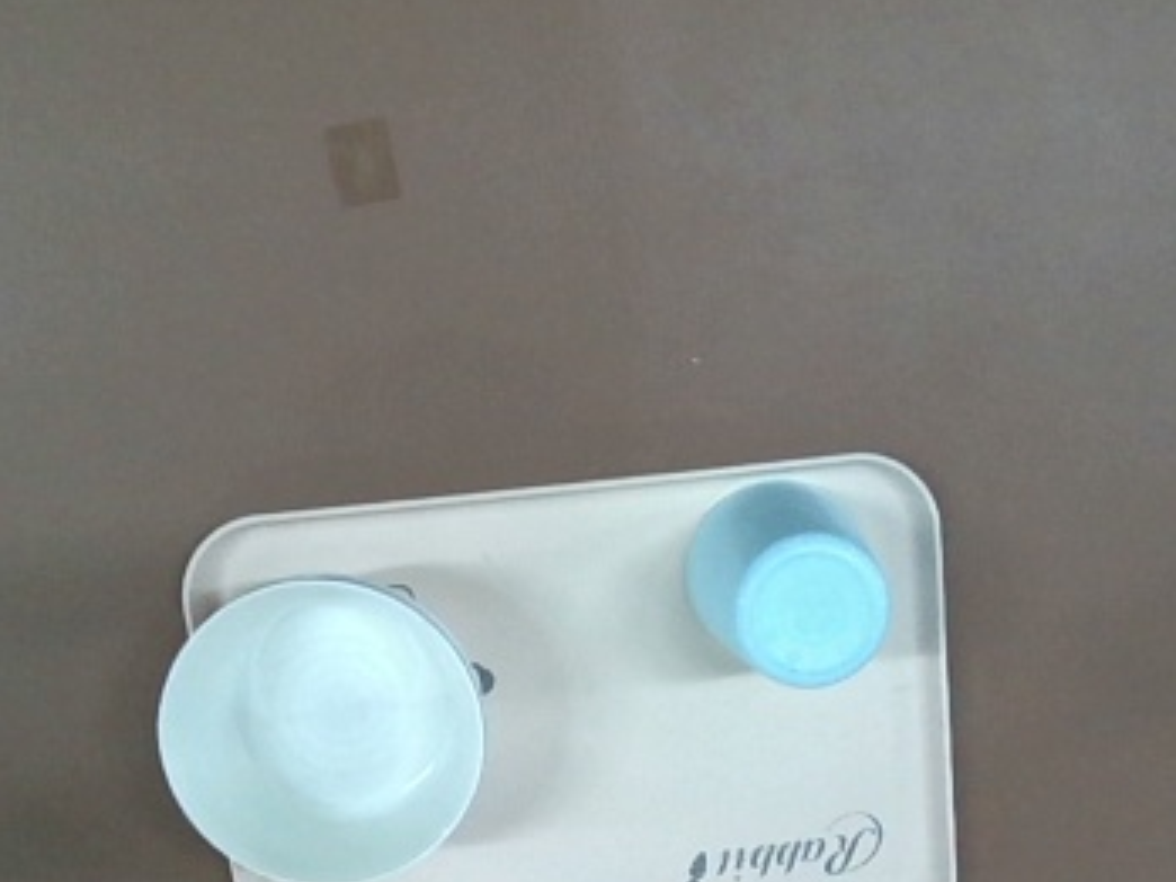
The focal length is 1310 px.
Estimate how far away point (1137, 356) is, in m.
0.536
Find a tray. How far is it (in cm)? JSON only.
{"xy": [684, 816], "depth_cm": 56.2}
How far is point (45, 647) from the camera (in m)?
0.526
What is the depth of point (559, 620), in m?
0.540
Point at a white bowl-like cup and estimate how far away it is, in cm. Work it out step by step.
Position in the image: (322, 714)
Edge pixels: (160, 731), (481, 731)
Apparent span = 481 - 160 = 321 px
True span ≈ 11.7 cm
Distance from the camera = focal length × true span / apparent span = 1310 × 11.7 / 321 = 47.7 cm
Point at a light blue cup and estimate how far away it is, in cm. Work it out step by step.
Position in the image: (789, 586)
Edge pixels: (729, 647), (851, 525)
Apparent span = √((851 - 729)² + (647 - 525)²) = 173 px
True span ≈ 6.2 cm
Distance from the camera = focal length × true span / apparent span = 1310 × 6.2 / 173 = 46.9 cm
